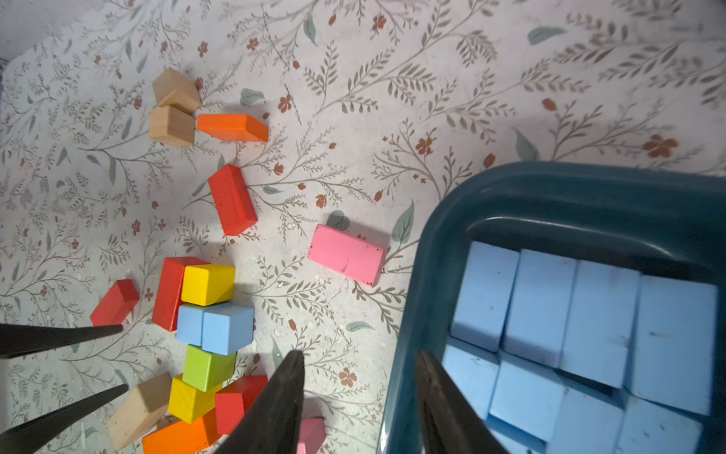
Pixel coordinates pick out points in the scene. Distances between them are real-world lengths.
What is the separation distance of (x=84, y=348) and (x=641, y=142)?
583 mm

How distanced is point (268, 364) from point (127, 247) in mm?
235

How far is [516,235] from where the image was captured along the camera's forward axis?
170 mm

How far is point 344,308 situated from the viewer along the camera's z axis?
21.0cm

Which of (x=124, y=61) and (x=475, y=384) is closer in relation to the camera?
(x=475, y=384)

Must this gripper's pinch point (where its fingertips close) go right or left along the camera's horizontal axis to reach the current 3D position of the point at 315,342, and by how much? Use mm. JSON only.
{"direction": "left", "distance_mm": 39}

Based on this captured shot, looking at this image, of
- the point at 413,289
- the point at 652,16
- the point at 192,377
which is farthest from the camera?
the point at 192,377

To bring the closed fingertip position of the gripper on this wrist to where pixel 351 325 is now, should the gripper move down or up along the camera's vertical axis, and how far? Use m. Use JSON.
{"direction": "down", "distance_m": 0.028}

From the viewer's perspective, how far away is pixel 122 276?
0.31m

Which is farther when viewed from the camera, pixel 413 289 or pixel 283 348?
pixel 283 348

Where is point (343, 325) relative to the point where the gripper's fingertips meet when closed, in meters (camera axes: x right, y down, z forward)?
(-0.015, 0.029, 0.114)

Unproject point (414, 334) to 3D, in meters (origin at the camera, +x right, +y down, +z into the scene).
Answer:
(0.029, 0.055, 0.134)

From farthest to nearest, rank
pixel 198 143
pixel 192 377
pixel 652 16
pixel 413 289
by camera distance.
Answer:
pixel 198 143 → pixel 192 377 → pixel 652 16 → pixel 413 289

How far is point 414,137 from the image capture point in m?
0.20

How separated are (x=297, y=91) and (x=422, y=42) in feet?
0.39

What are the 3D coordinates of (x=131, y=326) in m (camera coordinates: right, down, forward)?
(-0.267, 0.113, 0.295)

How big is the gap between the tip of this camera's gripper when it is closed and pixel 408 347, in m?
0.04

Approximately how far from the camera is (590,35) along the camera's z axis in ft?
0.55

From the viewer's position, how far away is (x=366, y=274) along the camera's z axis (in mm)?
191

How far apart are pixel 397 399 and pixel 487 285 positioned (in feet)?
0.28

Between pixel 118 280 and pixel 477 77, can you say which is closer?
pixel 477 77

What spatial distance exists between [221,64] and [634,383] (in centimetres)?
41.3

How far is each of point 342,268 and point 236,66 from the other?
239 millimetres

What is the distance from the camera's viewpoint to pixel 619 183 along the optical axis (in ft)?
0.35

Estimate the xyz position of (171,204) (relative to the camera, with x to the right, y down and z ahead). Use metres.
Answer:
(-0.216, -0.019, 0.290)

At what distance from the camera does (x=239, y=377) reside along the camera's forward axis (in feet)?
0.76

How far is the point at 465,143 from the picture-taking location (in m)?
0.19
